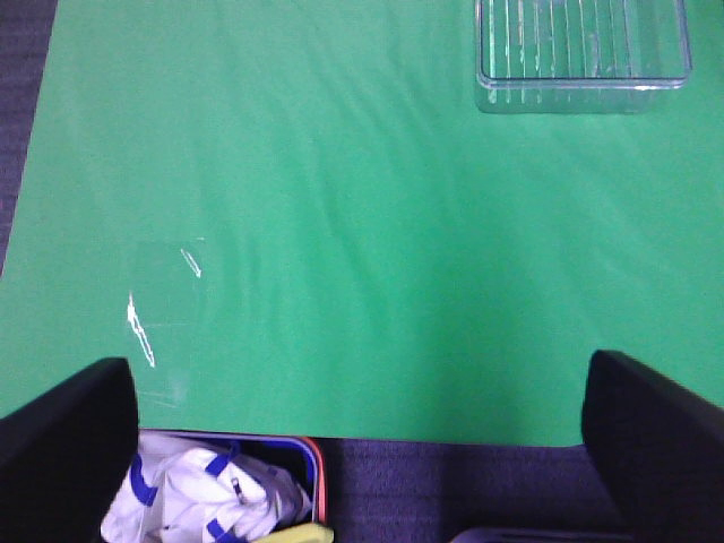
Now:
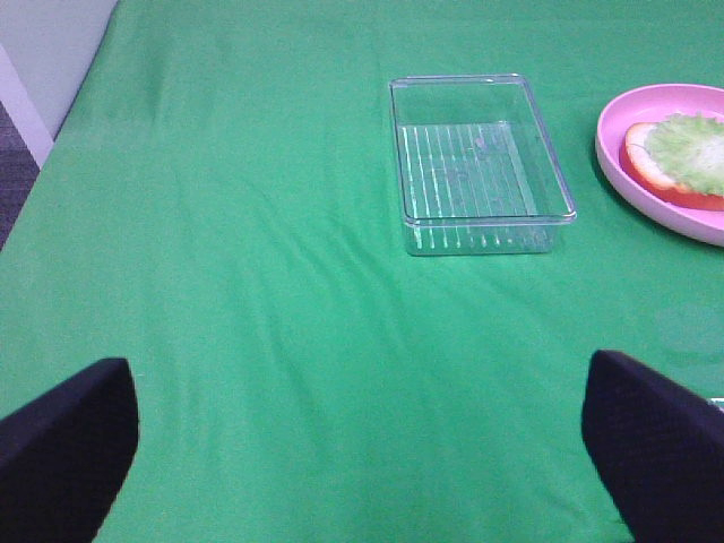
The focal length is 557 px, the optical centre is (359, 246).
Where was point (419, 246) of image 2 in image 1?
[492, 101]
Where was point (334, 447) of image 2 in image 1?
[385, 321]
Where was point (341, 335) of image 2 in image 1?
[397, 205]
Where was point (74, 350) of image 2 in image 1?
[131, 205]
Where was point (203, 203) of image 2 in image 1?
[246, 31]
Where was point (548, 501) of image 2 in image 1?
hidden
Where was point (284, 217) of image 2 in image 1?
[338, 55]
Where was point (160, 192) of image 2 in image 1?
[198, 16]
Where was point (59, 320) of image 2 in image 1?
[113, 172]
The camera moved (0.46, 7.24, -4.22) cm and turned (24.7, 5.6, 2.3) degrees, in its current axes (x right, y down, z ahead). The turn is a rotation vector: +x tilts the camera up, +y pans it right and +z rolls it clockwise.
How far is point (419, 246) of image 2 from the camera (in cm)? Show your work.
In image 1: (492, 101)
Lens distortion: small
With the camera's turn undone = (492, 101) rotated by (-24.7, -5.6, -2.3) degrees = (432, 342)
Shift in y = 342 - 246 = 96 px
Pixels from centre = 342 - 246 = 96 px
Depth = (focal length * move down - pixels from centre * move ahead) / shift = (557 * 7.24 - 96 * (-4.22)) / 96 = (4032.68 - (-405.12)) / 96 = 4437.8 / 96 = 46.2 cm
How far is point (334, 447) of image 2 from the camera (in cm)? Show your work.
In image 1: (385, 321)
Lens distortion: small
With the camera's turn undone = (385, 321) rotated by (-24.7, -5.6, -2.3) degrees = (338, 599)
Shift in y = 599 - 447 = 152 px
Pixels from centre = 599 - 246 = 353 px
Depth = (focal length * move down - pixels from centre * move ahead) / shift = (557 * 7.24 - 353 * (-4.22)) / 152 = (4032.68 - (-1489.66)) / 152 = 5522.34 / 152 = 36.3 cm
